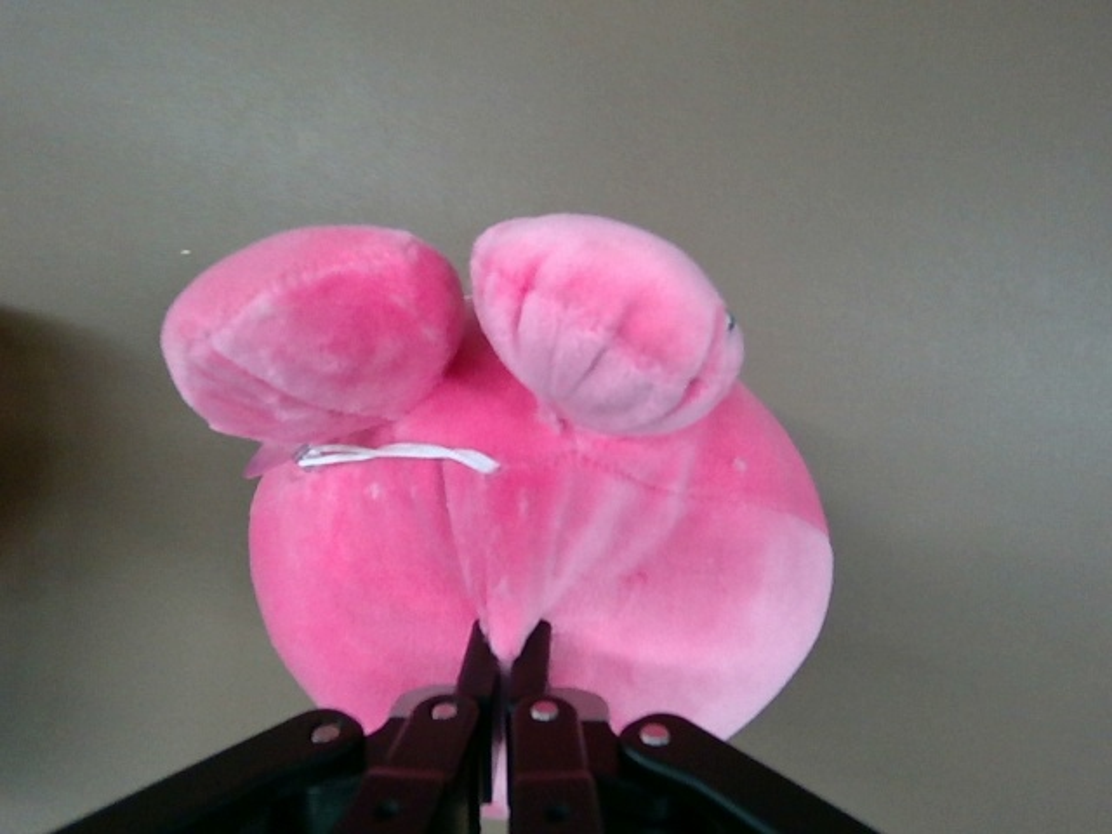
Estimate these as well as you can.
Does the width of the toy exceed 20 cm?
no

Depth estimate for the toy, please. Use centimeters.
15.8 cm

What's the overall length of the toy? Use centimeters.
14.5 cm

